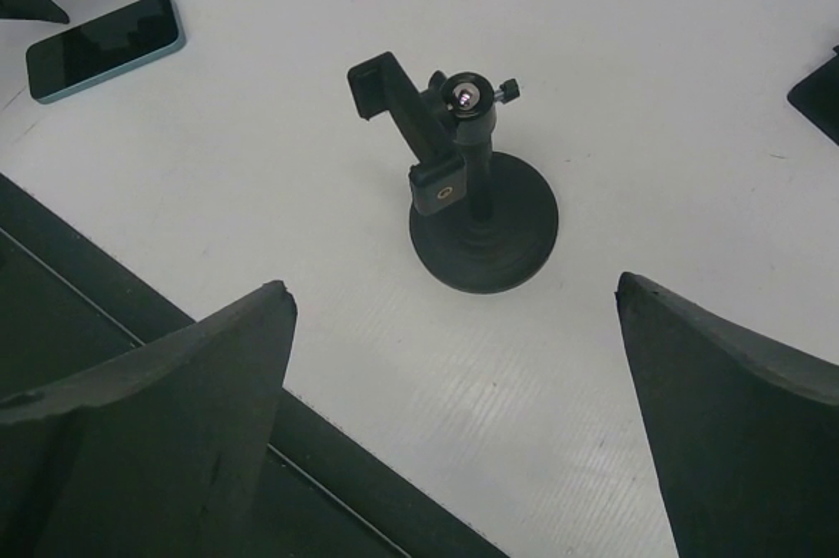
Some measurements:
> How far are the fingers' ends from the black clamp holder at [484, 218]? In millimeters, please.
Looks like 254 mm.
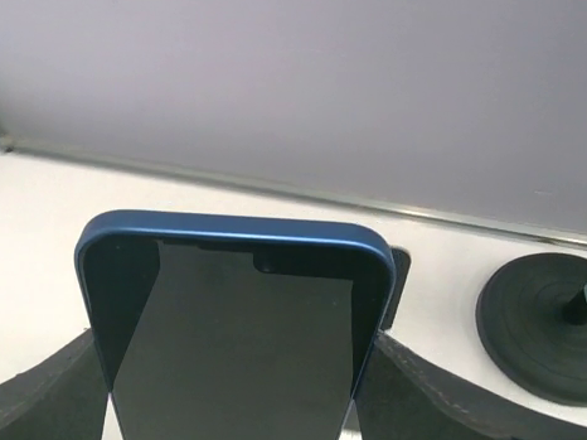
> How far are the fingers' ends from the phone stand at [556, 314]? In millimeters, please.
Looks like 284 mm.
